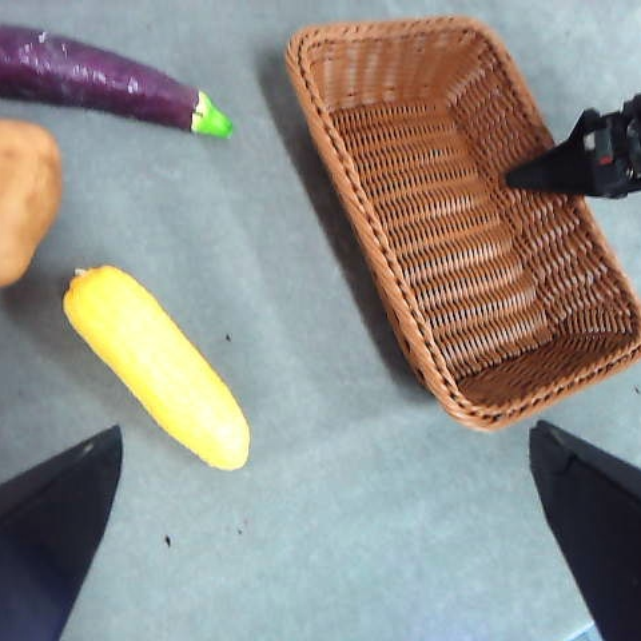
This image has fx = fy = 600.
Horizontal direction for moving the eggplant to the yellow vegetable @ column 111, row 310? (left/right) right
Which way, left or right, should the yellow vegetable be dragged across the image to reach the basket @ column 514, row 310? right
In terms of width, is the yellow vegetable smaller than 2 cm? no
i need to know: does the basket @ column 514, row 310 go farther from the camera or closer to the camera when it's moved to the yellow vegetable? closer
